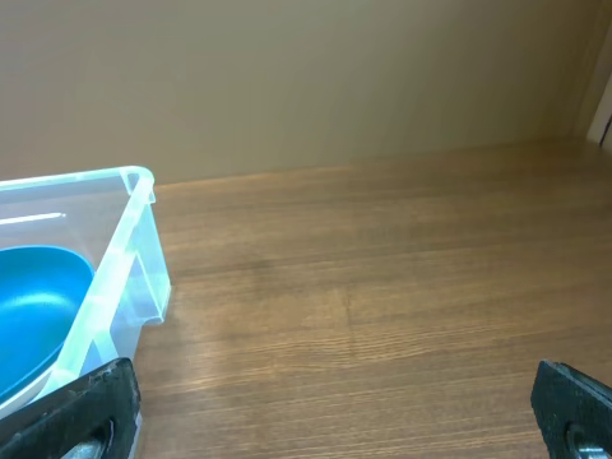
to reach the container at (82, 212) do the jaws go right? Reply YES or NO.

NO.

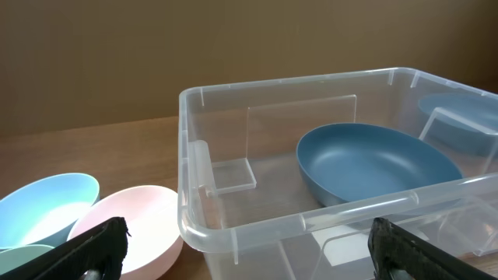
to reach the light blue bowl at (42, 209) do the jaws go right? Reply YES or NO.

NO.

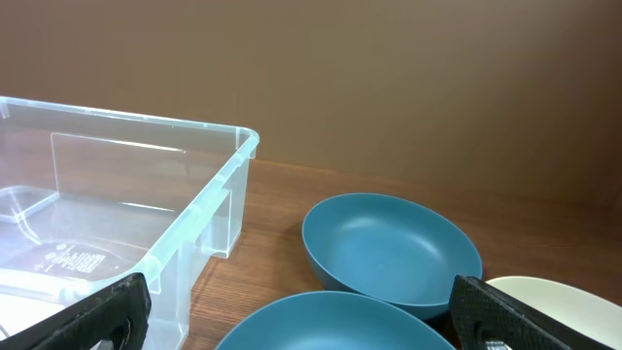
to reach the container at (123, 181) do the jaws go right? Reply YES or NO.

NO.

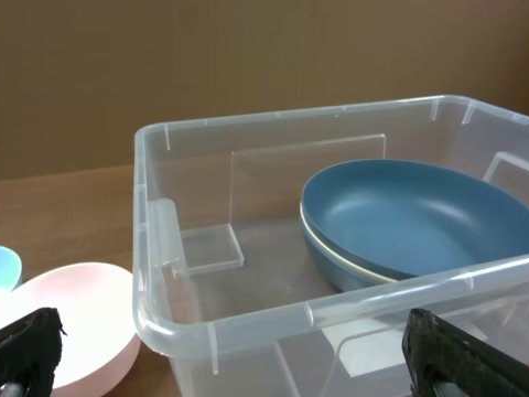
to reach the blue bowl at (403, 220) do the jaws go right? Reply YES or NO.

YES.

